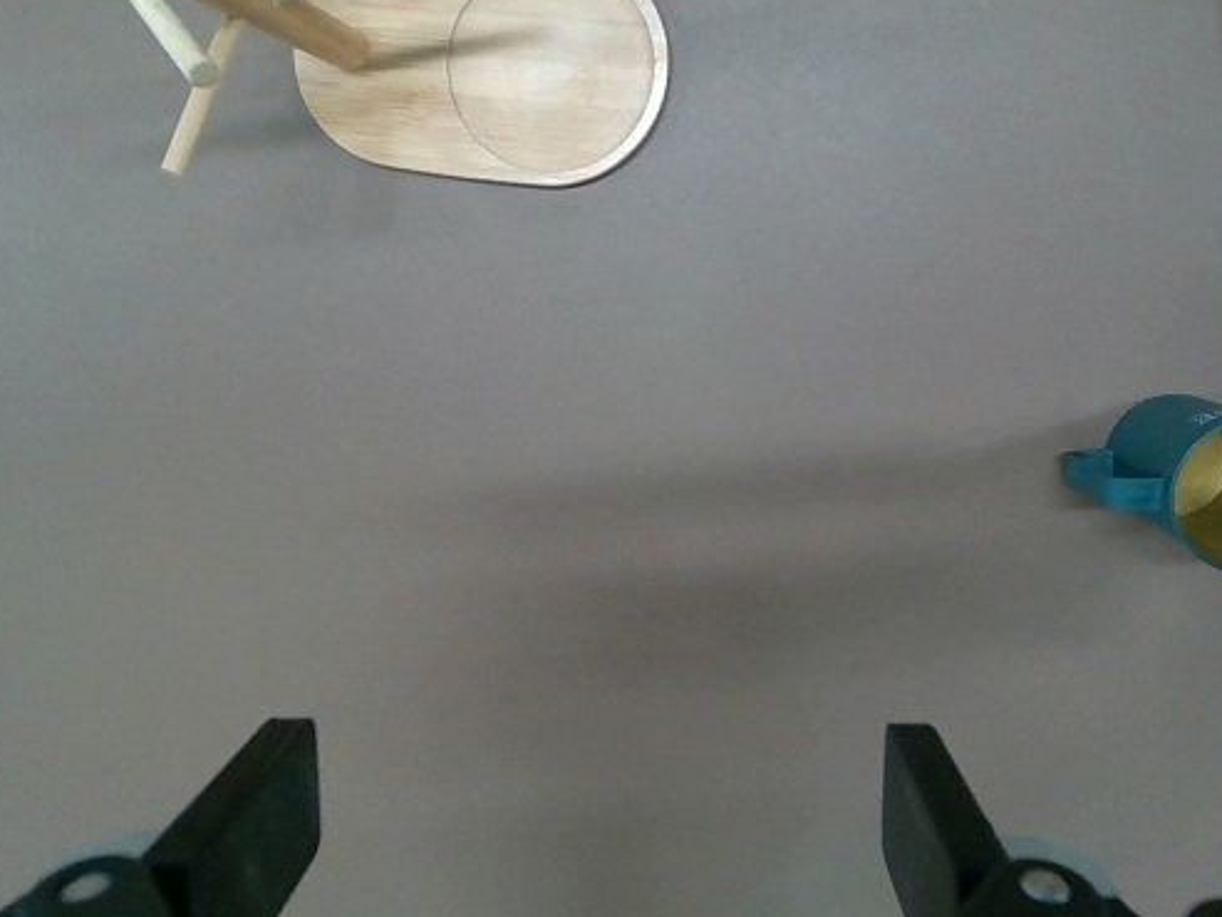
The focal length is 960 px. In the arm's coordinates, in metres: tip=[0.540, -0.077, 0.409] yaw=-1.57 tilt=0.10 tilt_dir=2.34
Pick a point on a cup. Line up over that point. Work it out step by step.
Cup: pixel (1143, 472)
Going straight down, the gripper lands at: (697, 371)
Offset right in the image ≈ 0.236 m
Offset up in the image ≈ -0.047 m
Image right, in the arm's axes = (cos(yaw), sin(yaw)) = (cos(-1.57), sin(-1.57)) = (0.001, -1.000)
Image up, in the arm's axes = (-sin(yaw), cos(yaw)) = (1.000, 0.001)
Move = offset right * image right + offset up * image up = 0.236 * (0.001, -1.000) + (-0.047) * (1.000, 0.001) = (-0.047, -0.236) m
Target = tip + move = (0.540, -0.077) + (-0.047, -0.236) = (0.493, -0.313) m
Distance to move = sqrt((-0.047)^2 + (-0.236)^2) = 0.241 m
Lined up before the move (within 0.02 m)? 0.241 >= 0.02, so no
